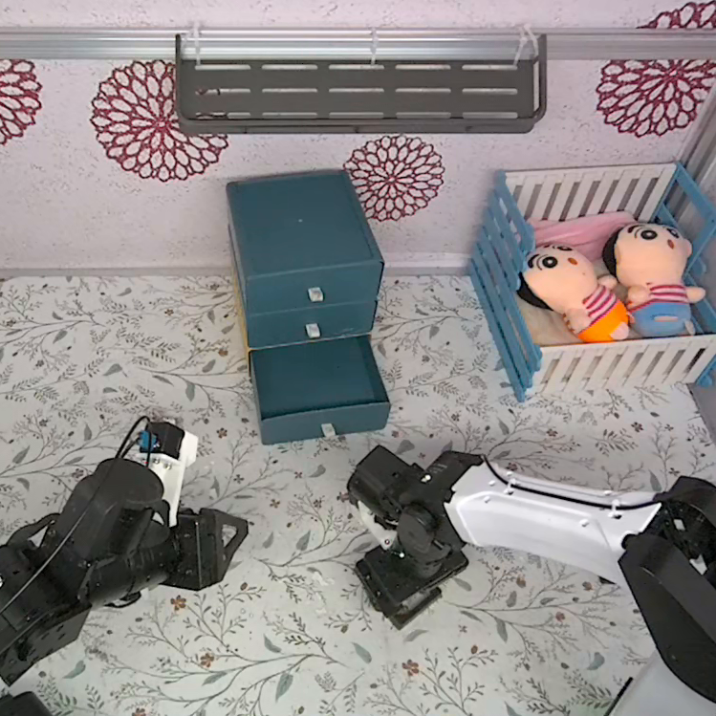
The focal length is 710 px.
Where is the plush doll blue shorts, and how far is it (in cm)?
(647, 260), 104.2 cm
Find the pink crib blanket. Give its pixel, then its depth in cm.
(591, 232), 114.8 cm
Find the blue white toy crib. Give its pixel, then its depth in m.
(591, 275), 1.049 m
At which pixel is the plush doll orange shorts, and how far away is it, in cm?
(593, 305), 104.2 cm
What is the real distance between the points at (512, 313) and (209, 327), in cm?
47.8
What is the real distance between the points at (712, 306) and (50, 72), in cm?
102.7
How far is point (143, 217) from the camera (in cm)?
119.9
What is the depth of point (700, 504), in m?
0.489
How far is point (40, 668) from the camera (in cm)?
83.3
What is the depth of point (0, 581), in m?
0.510
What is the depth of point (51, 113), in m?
1.047
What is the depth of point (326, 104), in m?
0.957
